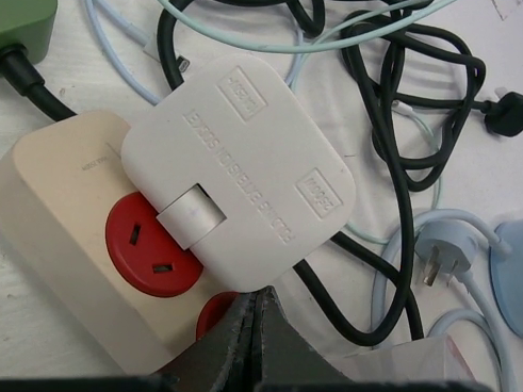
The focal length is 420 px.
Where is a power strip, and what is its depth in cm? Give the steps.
Location: (53, 191)
Edges: (26, 135), (195, 328)
Size in pixels = sqrt((195 - 26)^2 + (328 - 135)^2) = 257 px
True size ≈ 7.7 cm
Distance from the camera = focal length * true size / size in pixels = 420 * 7.7 / 257 = 12.6 cm
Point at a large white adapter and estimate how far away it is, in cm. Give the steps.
Location: (247, 184)
Edges: (176, 90), (302, 259)
Size in pixels = sqrt((302 - 176)^2 + (259 - 90)^2) = 211 px
True size ≈ 6.3 cm
Distance from the camera = focal length * true size / size in pixels = 420 * 6.3 / 211 = 12.5 cm
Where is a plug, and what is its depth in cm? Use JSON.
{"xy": [510, 116], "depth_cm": 35.8}
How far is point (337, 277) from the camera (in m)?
0.227
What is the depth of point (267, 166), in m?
0.126
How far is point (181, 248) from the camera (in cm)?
13.8
